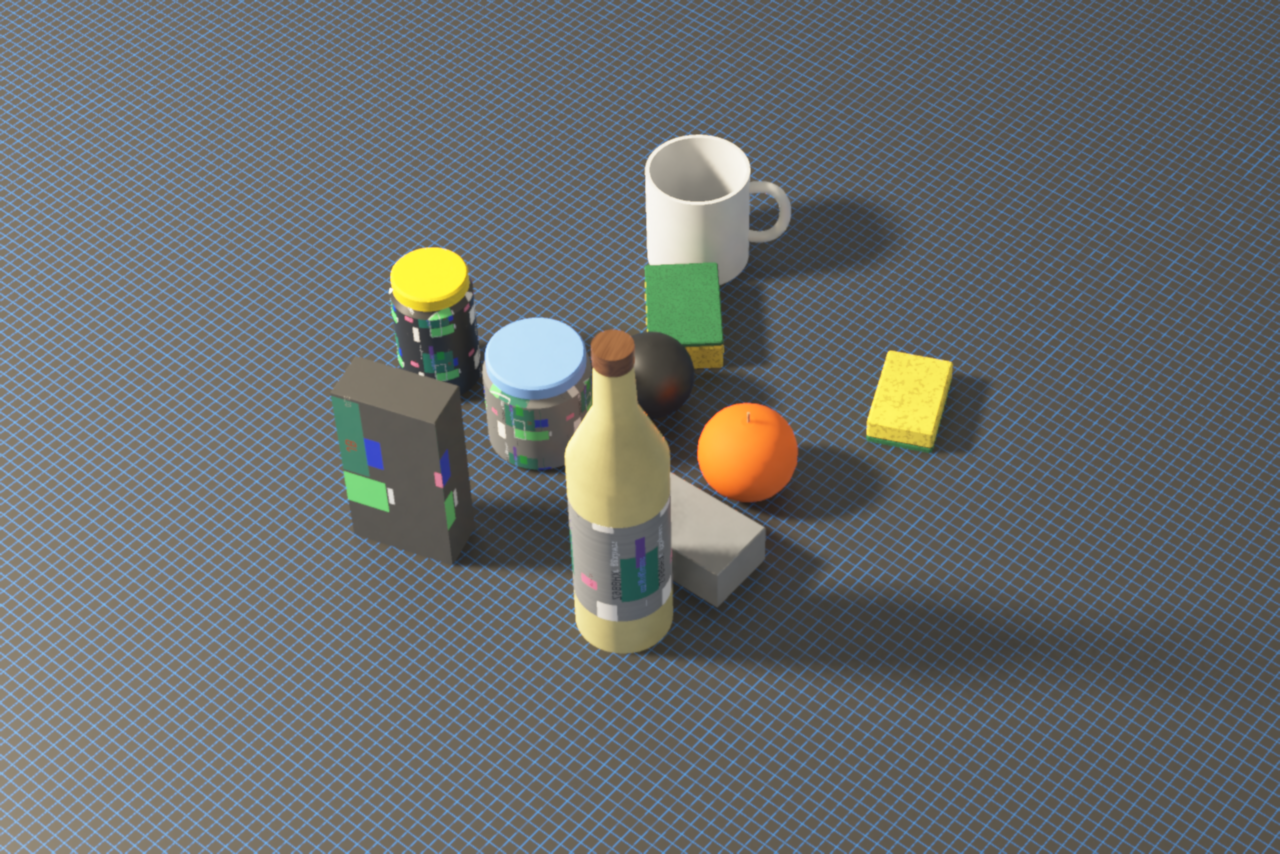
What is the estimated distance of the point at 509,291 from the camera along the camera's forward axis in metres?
2.15

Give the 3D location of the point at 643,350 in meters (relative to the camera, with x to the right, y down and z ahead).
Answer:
(0.003, -0.063, 1.993)

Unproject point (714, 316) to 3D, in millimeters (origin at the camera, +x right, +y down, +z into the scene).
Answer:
(64, -94, 2073)

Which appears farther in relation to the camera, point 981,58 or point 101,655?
point 981,58

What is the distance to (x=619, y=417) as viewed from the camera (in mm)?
1709

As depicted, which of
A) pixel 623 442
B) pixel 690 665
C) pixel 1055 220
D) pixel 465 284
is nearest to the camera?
pixel 623 442

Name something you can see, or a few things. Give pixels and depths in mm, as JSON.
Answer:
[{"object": "mug", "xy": [709, 221], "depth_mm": 2087}, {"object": "box", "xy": [404, 459], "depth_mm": 1860}]

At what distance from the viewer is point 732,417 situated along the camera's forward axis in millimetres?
1940

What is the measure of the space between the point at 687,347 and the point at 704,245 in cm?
10.3

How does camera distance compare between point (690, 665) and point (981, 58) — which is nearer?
point (690, 665)

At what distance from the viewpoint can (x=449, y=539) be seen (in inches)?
75.30

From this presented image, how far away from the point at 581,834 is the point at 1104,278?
727mm

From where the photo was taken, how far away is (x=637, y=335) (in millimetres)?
2011

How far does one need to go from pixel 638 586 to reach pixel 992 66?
0.78 meters

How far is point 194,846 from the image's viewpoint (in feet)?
5.79

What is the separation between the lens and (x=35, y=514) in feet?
6.51

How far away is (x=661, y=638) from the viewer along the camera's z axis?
188.2 centimetres

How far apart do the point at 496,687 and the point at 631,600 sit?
0.13 m
